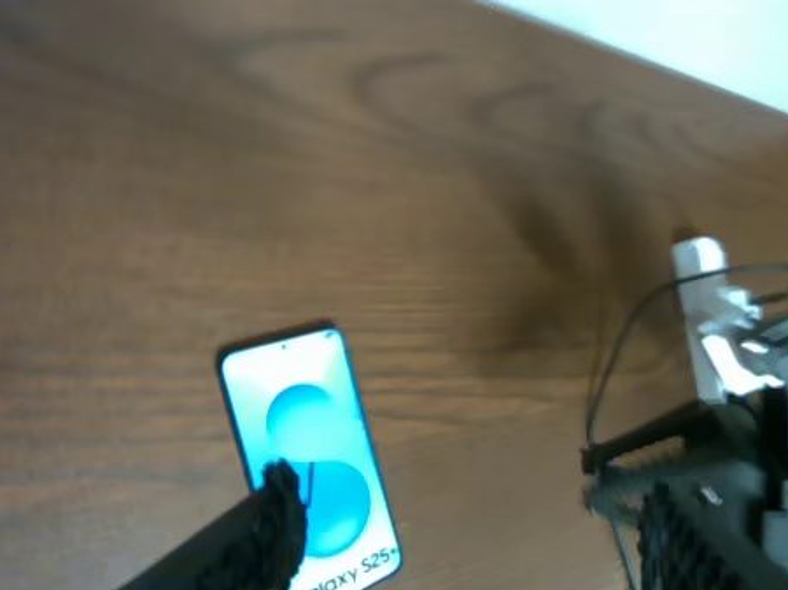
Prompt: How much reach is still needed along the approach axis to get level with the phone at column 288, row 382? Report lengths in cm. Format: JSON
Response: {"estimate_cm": 20.6}

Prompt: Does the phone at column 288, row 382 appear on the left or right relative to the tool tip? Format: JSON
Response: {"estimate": "left"}

